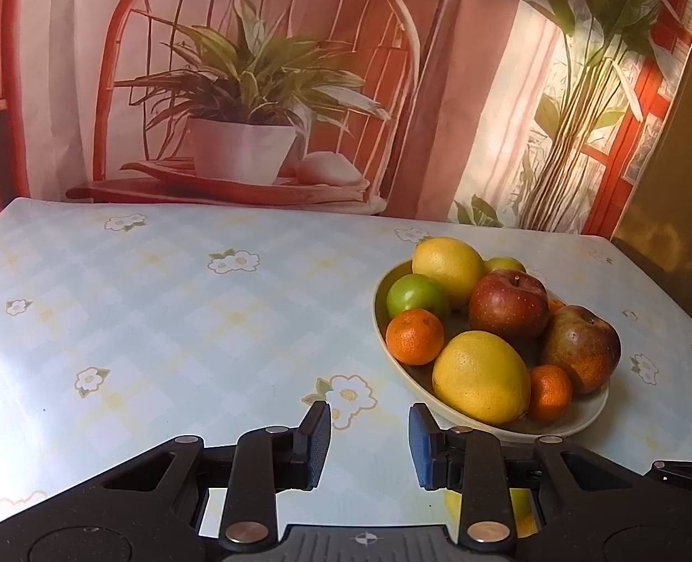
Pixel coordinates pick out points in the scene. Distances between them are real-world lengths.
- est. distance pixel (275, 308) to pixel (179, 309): 7.3 centimeters
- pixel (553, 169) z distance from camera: 60.8 centimeters
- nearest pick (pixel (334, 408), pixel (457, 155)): pixel (334, 408)
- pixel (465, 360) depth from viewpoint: 22.2 centimeters
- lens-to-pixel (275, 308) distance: 30.6 centimeters
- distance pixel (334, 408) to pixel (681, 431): 30.9 centimeters
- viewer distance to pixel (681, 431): 25.4 centimeters
